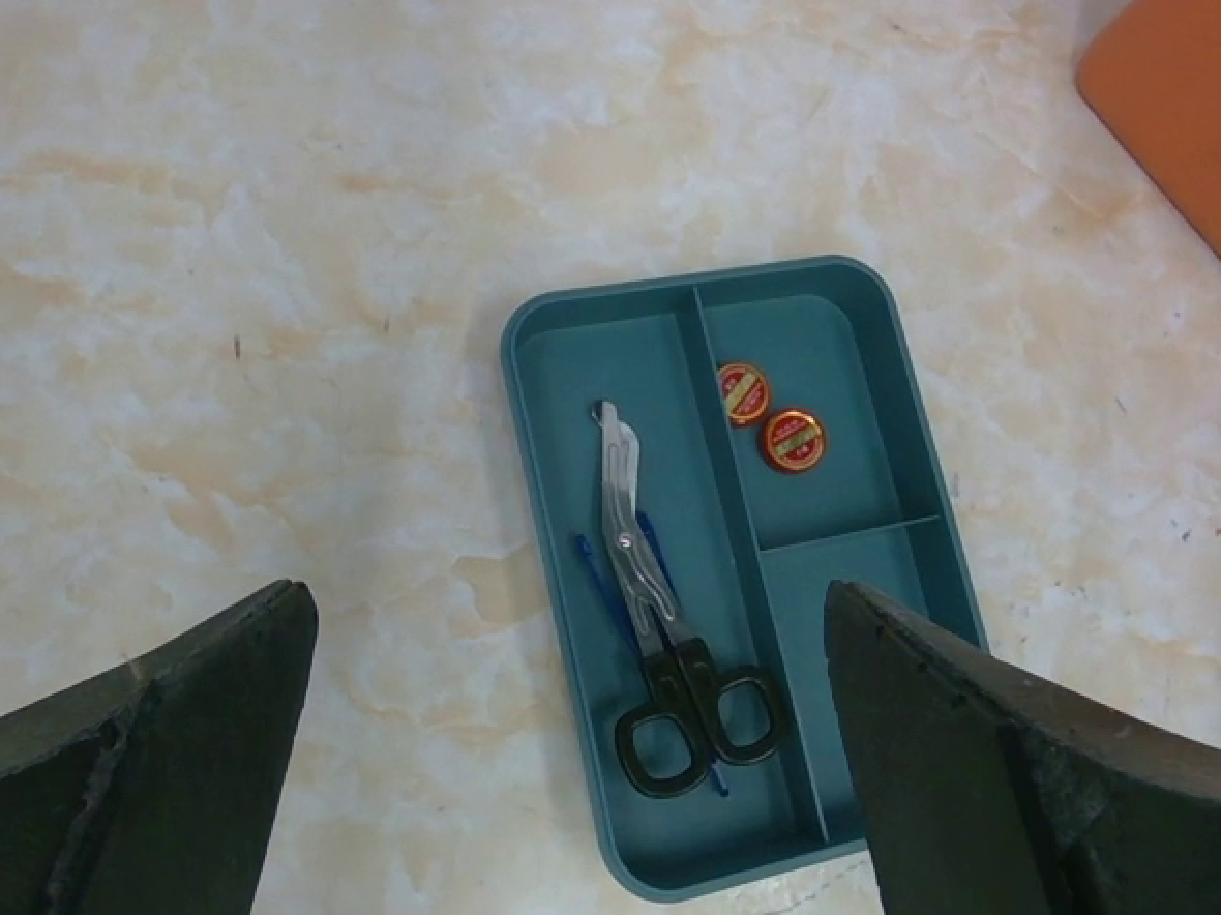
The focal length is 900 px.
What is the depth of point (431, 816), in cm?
31.2
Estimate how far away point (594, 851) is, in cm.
31.8
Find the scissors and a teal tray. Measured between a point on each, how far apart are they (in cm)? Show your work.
Scissors: pixel (688, 682), depth ≈ 31.8 cm
Teal tray: pixel (772, 533), depth ≈ 35.0 cm
Offset in the image plane ≈ 6.4 cm
Depth offset = 35.0 − 31.8 = 3.2 cm
Distance = √(offset in the image plane² + depth offset²) = √(6.4² + 3.2²) = 7.2 cm
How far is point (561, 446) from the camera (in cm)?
34.4
